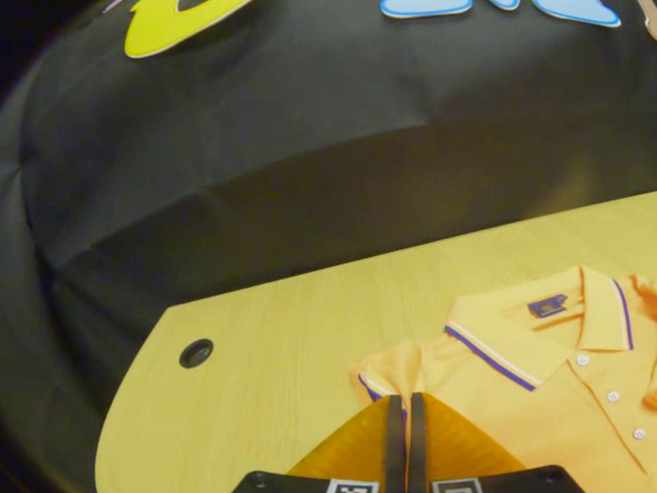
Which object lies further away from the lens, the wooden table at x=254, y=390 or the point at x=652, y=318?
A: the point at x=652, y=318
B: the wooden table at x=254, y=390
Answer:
B
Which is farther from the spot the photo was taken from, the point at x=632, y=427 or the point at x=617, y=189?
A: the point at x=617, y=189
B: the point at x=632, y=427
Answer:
A
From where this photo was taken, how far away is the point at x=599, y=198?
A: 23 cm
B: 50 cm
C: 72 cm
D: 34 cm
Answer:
D
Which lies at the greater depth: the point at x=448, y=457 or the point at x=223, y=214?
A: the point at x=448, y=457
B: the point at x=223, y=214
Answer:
B
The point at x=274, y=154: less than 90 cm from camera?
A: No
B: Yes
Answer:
B
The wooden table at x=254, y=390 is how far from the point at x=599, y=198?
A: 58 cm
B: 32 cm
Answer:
A
